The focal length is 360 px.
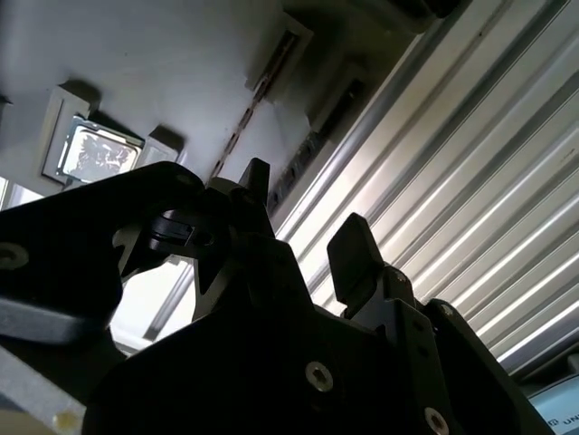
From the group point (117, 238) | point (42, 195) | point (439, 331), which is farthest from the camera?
point (42, 195)

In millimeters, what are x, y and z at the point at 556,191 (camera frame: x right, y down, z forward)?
(165, -15, 218)

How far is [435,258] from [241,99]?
6.47 inches

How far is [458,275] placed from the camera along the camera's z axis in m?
0.25

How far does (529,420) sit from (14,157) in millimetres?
250

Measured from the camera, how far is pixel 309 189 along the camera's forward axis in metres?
0.22

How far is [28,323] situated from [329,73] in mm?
162

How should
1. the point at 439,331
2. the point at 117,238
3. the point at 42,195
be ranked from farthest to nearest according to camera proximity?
the point at 42,195 → the point at 439,331 → the point at 117,238

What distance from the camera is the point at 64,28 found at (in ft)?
0.55

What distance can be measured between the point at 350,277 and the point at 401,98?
4.32 inches

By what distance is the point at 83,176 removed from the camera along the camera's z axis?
193 millimetres

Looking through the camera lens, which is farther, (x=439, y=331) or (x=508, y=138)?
(x=508, y=138)

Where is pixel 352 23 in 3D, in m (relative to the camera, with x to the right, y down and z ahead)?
(0.030, -0.091, 0.168)

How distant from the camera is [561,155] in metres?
0.21

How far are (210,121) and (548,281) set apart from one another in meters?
0.26

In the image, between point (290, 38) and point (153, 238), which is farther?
point (290, 38)

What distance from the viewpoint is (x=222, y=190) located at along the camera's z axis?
119mm

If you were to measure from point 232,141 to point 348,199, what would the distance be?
0.08 m

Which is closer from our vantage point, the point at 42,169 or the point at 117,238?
the point at 117,238

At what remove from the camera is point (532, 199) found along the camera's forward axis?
221 millimetres

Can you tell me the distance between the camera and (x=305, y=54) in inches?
6.86

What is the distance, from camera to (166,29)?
167mm

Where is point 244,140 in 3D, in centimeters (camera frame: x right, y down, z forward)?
(-2.4, -4.1, 19.4)
